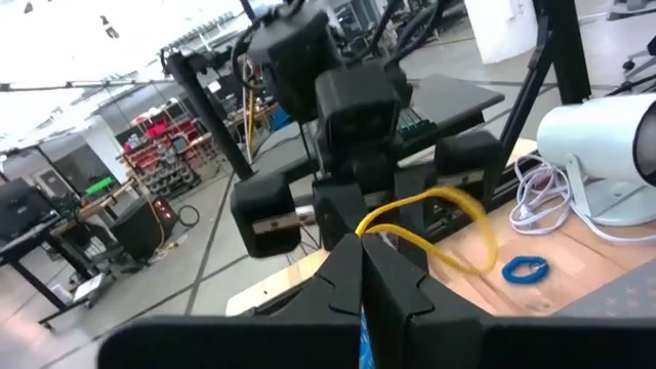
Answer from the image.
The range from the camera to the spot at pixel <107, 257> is 3.82 meters.
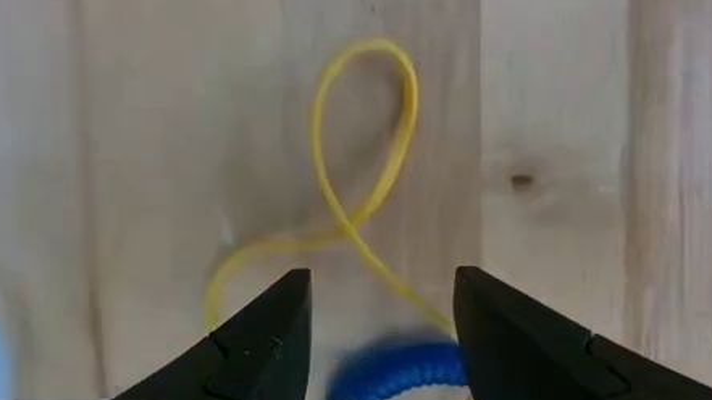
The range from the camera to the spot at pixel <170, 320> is 0.12 meters.
